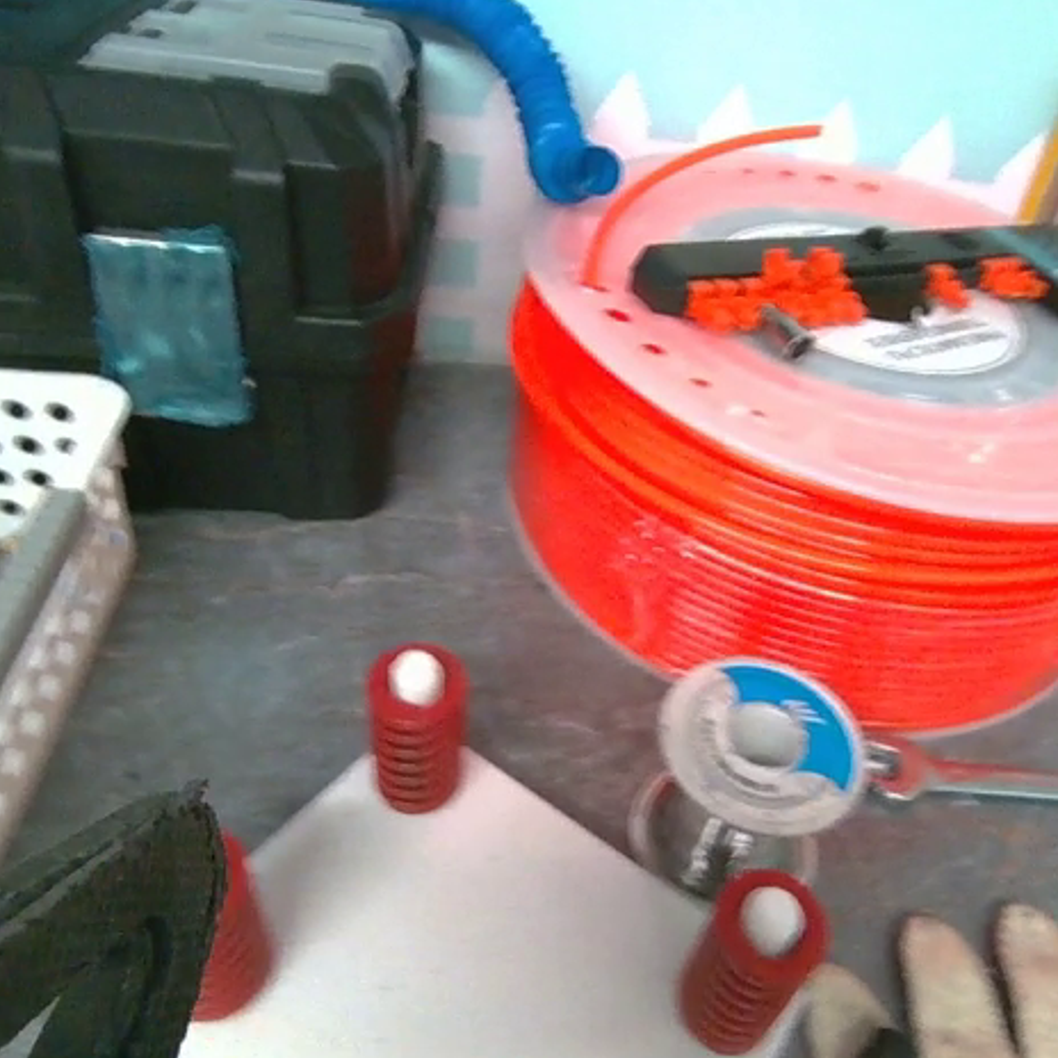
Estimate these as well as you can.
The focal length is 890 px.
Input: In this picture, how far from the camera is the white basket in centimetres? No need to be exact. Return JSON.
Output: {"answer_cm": 33}
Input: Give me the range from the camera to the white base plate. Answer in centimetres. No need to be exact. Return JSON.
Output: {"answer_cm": 26}
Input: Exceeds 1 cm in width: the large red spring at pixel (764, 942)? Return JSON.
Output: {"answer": true}
